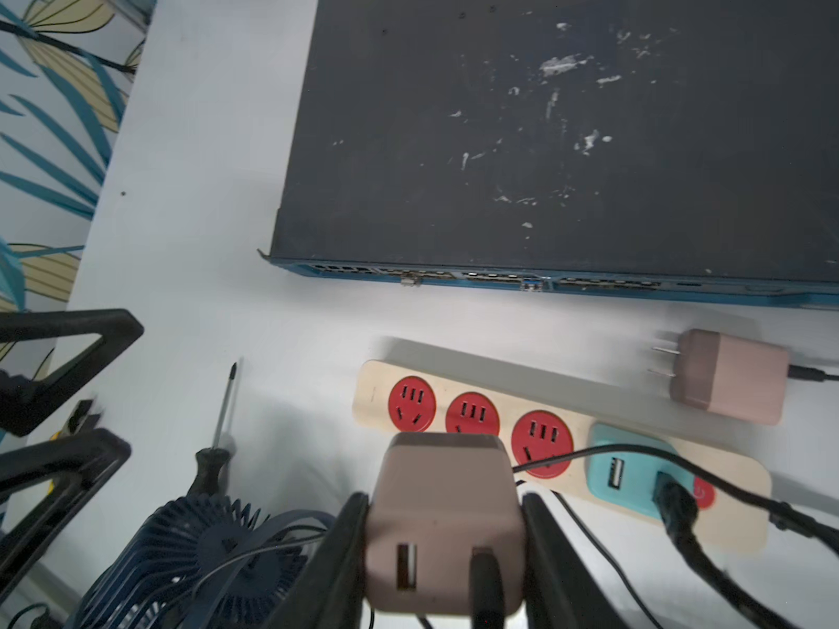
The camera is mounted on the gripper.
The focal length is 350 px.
In a mirror-image copy of the picture, is the power strip farther right than the pinkish-beige plug adapter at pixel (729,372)?
a) yes
b) no
a
With left and right reversed by mistake, which of the power strip or the pinkish-beige plug adapter would be picked as 'the one on the right'?
a) the power strip
b) the pinkish-beige plug adapter
a
